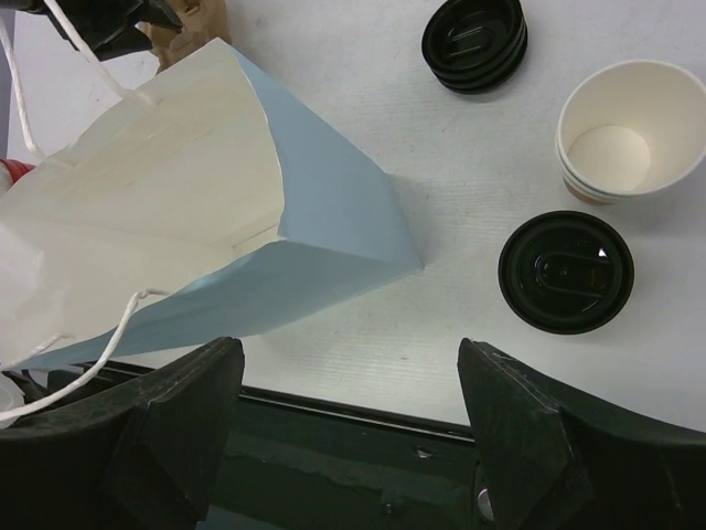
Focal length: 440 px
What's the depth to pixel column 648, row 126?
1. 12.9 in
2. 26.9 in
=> 1.
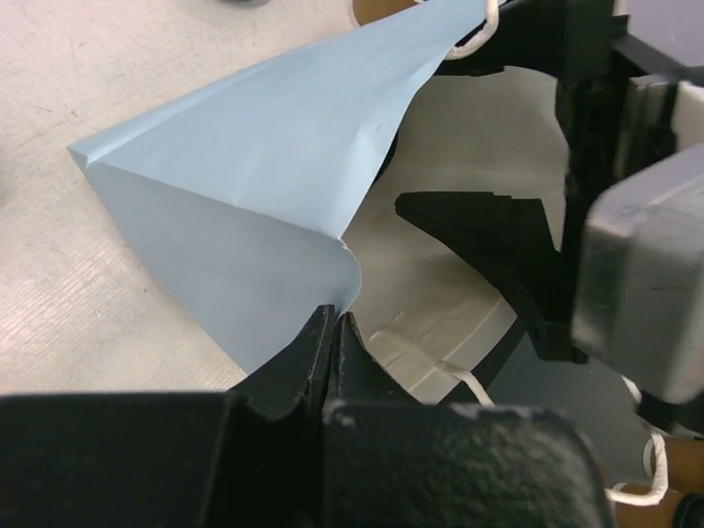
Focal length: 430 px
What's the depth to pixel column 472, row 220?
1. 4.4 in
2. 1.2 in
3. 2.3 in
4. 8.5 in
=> 4.
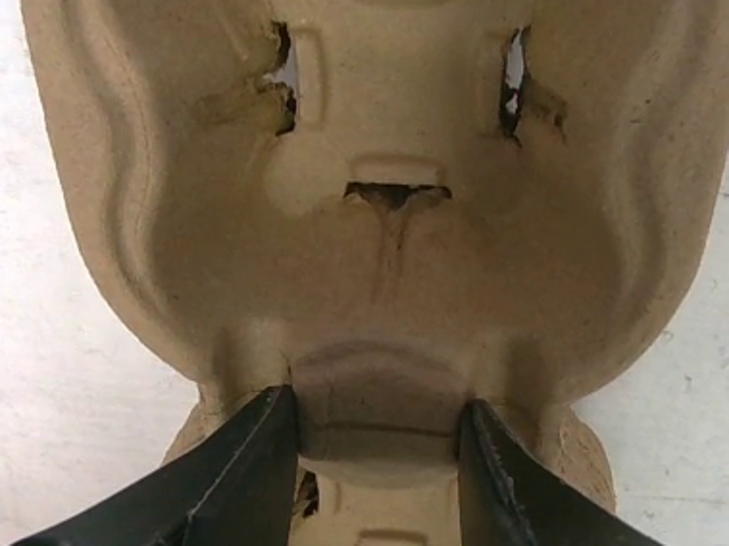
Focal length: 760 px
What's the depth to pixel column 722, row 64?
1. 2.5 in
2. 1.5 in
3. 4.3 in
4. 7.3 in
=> 3.
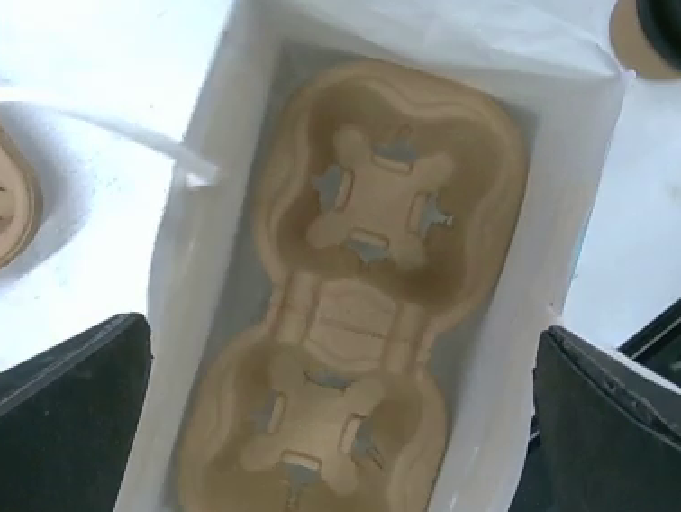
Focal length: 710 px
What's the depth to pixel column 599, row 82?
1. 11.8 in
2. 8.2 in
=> 2.
